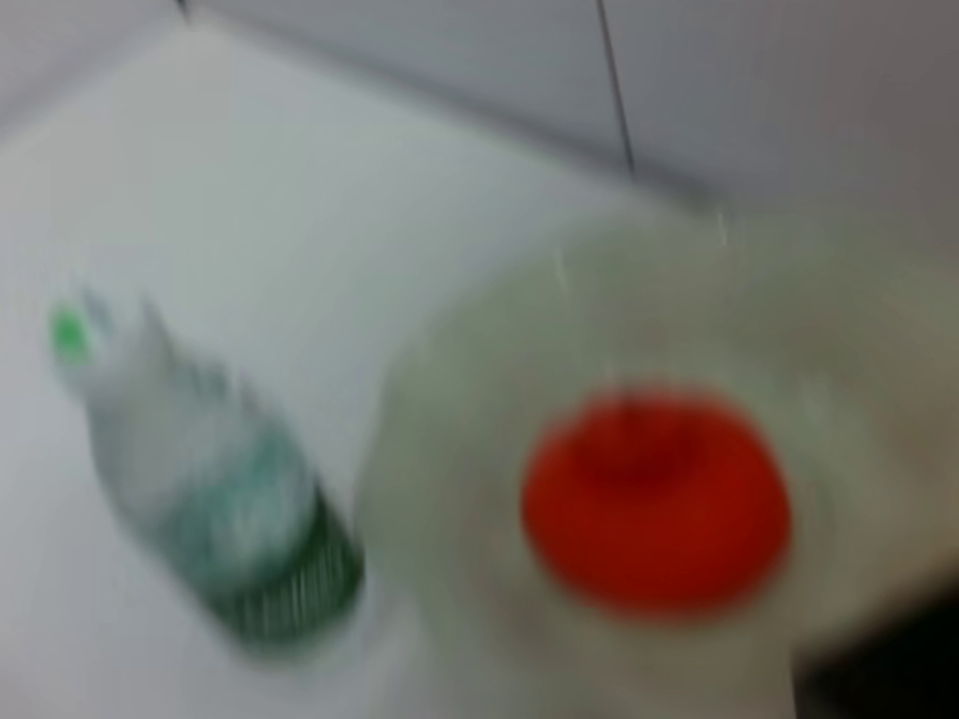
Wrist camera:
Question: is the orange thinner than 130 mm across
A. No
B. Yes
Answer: B

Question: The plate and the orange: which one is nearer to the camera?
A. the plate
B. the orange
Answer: B

